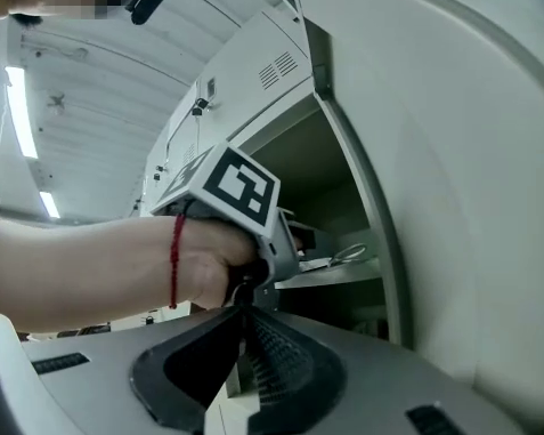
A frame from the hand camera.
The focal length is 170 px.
Operator: Work out how far the surface at <205, 231> is from the camera's viewpoint.
Robot: Approximately 107 millimetres.
Operator: Relative to the camera, is the surface at <105, 256> nearer than the surface at <375, 239>? Answer yes or no.
Robot: Yes.
Operator: Which one is farther, camera-wise: the surface at <306, 284> or the surface at <349, 337>?
Robot: The surface at <306, 284>.
Operator: Estimate how far from the lens the surface at <205, 323> is.
Robot: Approximately 76 millimetres.
Operator: Let me know the depth of the surface at <383, 175>.
Robot: Approximately 134 millimetres.
Operator: What's the distance between the surface at <375, 239> and the surface at <349, 337>?
Robot: Approximately 98 millimetres.
